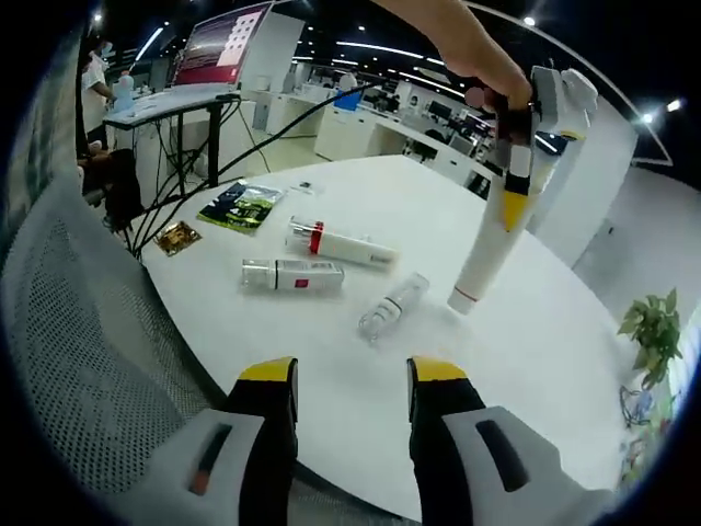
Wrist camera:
Operator: the spot at pixel (x=323, y=79) further than 2000 mm from cam
A. Yes B. No
Robot: A. Yes
Operator: the spot at pixel (x=301, y=306) further than 300 mm from cam
A. No B. Yes
Robot: A. No
Operator: the spot at pixel (x=299, y=259) further than 130 mm from cam
A. No B. Yes
Robot: B. Yes
Operator: the spot at pixel (x=237, y=145) further than 910 mm from cam
A. Yes B. No
Robot: A. Yes
